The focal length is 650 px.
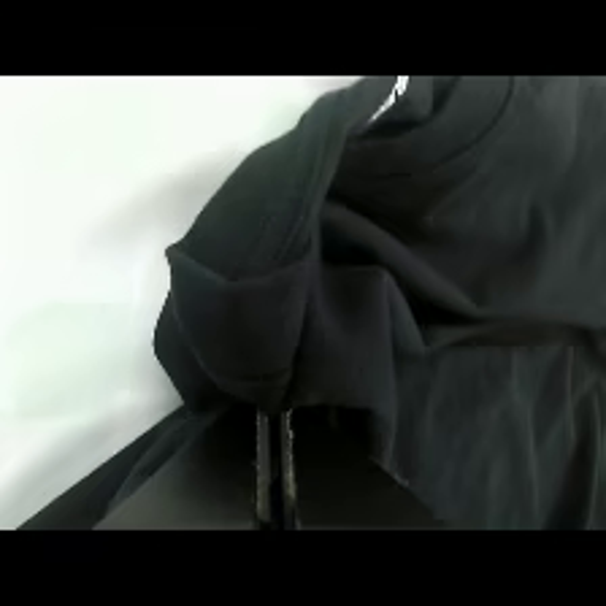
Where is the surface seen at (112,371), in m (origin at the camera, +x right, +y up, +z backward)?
(-0.058, -0.020, -0.223)

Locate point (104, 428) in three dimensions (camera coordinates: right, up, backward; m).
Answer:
(-0.062, -0.040, -0.226)

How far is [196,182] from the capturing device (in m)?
0.22

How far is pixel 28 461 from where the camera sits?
214mm

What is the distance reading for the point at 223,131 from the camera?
223 mm

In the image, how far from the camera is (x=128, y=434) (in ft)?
0.76

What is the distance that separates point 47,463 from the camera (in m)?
0.22

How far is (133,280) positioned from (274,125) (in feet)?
0.24

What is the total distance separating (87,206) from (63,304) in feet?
0.10

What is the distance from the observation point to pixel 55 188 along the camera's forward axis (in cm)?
19.7

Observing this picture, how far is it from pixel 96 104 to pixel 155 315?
71 millimetres

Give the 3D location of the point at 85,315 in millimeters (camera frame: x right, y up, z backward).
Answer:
(-65, -1, -213)

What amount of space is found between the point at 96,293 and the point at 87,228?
0.02 meters

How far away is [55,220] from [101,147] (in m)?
0.03

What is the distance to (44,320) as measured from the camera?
206 millimetres

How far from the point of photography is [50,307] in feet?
0.68

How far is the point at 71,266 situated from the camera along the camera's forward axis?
206 mm

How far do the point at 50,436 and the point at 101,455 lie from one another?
0.066ft
